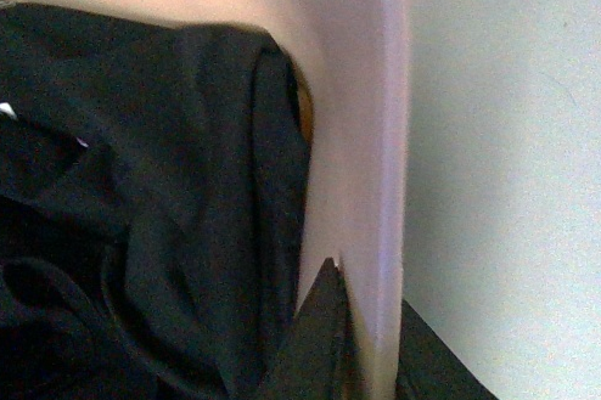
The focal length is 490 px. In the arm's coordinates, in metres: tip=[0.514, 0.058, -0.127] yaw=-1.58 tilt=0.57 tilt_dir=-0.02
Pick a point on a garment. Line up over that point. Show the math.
Garment: pixel (107, 167)
Going straight down, the gripper lands at: (334, 270)
Offset right in the picture ≈ -0.089 m
Offset up in the picture ≈ 0.023 m
Picture right, in the arm's axes = (cos(yaw), sin(yaw)) = (cos(-1.58), sin(-1.58)) = (-0.009, -1.000)
Picture up, in the arm's axes = (-sin(yaw), cos(yaw)) = (1.000, -0.009)
Move = offset right × picture right + offset up × picture up = -0.089 × (-0.009, -1.000) + 0.023 × (1.000, -0.009) = (0.024, 0.089) m
Goal = tip + move = (0.514, 0.058) + (0.024, 0.089) = (0.538, 0.147) m
Distance to move = √(0.024² + 0.089²) = 0.092 m
Lined up before the move (within 0.02 m)? 0.092 ≥ 0.02, so no
